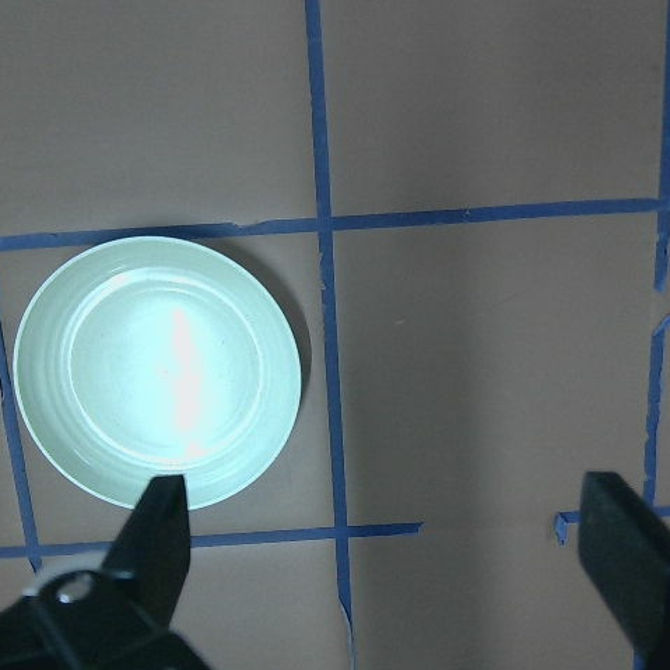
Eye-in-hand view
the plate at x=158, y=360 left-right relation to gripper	Left.
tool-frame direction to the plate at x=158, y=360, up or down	Down.
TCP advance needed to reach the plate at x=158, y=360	30 cm.
